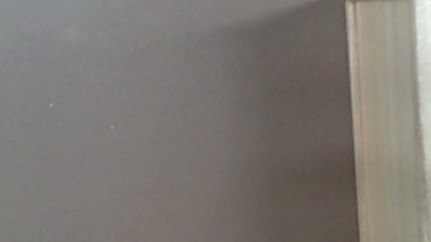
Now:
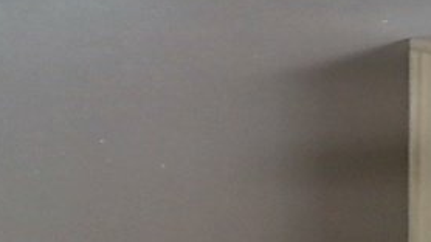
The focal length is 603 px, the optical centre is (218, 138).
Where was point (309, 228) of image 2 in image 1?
[259, 184]
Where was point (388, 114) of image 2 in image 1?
[329, 67]
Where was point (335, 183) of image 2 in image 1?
[282, 138]
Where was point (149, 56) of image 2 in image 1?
[94, 21]
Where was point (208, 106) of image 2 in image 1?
[154, 67]
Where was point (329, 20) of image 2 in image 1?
out of view
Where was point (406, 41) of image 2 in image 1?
out of view
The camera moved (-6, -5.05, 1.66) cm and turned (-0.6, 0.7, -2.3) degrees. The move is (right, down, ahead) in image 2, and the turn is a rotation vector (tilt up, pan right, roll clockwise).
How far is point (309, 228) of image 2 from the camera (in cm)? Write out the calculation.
Match in image 1: (259, 184)
Lens distortion: small
Corrected for the turn = (259, 184) rotated by (0.6, -0.7, 2.3) degrees = (250, 179)
Parallax in x = 250 - 309 = -59 px
Pixels from centre = 250 - 218 = 32 px
Depth = (focal length * move right - pixels from centre * move ahead) / parallax = (603 * (-6) - 32 * 1.66) / (-59) = (-3618 - 53.12) / (-59) = -3671.12 / (-59) = 62.2 cm
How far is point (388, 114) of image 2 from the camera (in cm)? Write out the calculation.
Match in image 1: (329, 67)
Lens distortion: small
Corrected for the turn = (329, 67) rotated by (0.6, -0.7, 2.3) degrees = (324, 65)
Parallax in x = 324 - 388 = -64 px
Pixels from centre = 324 - 218 = 106 px
Depth = (focal length * move right - pixels from centre * move ahead) / parallax = (603 * (-6) - 106 * 1.66) / (-64) = (-3618 - 175.96) / (-64) = -3793.96 / (-64) = 59.3 cm
